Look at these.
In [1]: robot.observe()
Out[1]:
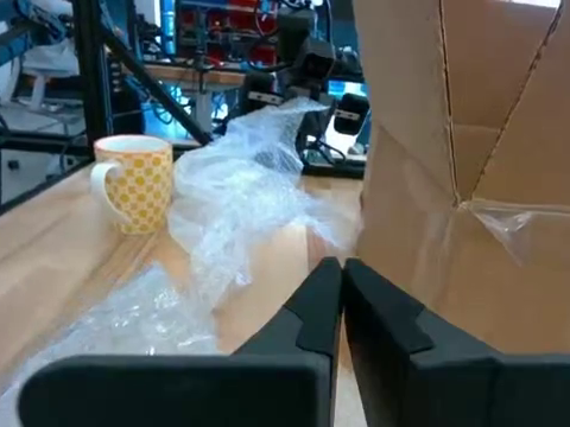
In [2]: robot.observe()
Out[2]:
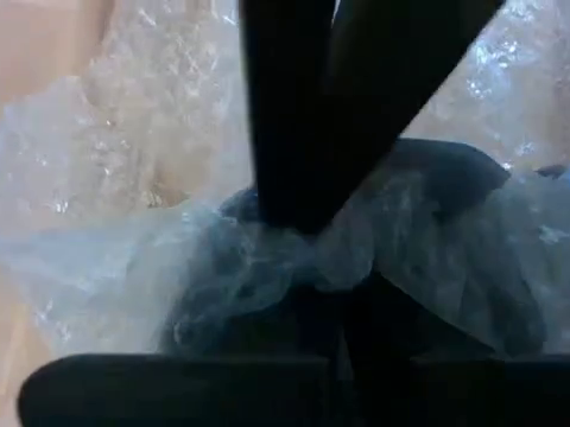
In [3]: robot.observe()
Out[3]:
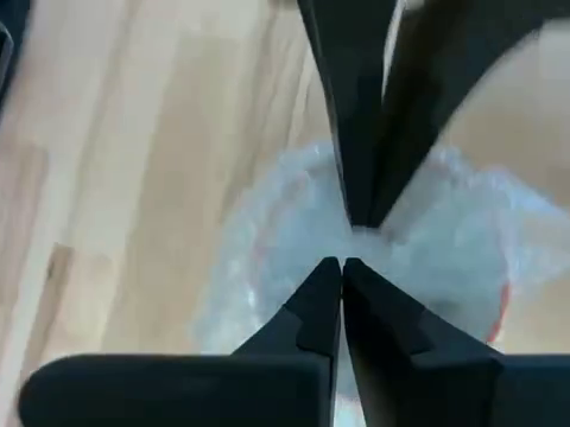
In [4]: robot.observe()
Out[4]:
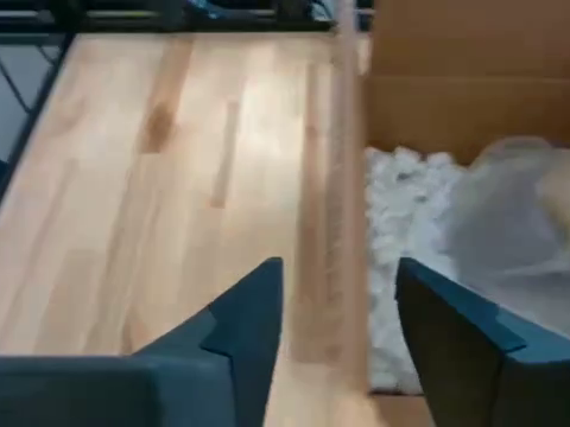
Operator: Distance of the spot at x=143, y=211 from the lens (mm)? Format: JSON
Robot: {"answer_mm": 451}
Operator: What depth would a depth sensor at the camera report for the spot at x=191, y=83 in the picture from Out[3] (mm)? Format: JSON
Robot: {"answer_mm": 245}
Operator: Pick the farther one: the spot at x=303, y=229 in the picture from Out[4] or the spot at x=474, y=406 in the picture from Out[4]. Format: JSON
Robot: {"answer": "spot at x=303, y=229 in the picture from Out[4]"}
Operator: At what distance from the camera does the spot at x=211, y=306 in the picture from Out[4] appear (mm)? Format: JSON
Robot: {"answer_mm": 75}
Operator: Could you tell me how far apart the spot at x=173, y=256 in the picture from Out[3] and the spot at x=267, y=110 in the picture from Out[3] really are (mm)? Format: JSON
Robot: {"answer_mm": 104}
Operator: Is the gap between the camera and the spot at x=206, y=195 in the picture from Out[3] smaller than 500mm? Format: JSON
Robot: {"answer": true}
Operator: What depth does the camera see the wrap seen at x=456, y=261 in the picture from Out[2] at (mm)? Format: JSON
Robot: {"answer_mm": 111}
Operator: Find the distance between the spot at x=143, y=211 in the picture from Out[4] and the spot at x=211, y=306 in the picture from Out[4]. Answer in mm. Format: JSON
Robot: {"answer_mm": 405}
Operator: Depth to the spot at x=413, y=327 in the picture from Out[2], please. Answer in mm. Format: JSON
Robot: {"answer_mm": 65}
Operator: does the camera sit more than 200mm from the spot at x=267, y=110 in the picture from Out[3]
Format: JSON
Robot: {"answer": true}
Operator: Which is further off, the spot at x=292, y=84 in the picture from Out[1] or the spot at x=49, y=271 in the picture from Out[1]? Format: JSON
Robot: {"answer": "spot at x=292, y=84 in the picture from Out[1]"}
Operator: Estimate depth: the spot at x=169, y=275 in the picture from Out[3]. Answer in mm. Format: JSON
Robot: {"answer_mm": 230}
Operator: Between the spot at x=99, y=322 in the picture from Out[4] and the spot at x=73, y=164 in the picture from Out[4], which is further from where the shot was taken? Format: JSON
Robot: {"answer": "spot at x=73, y=164 in the picture from Out[4]"}
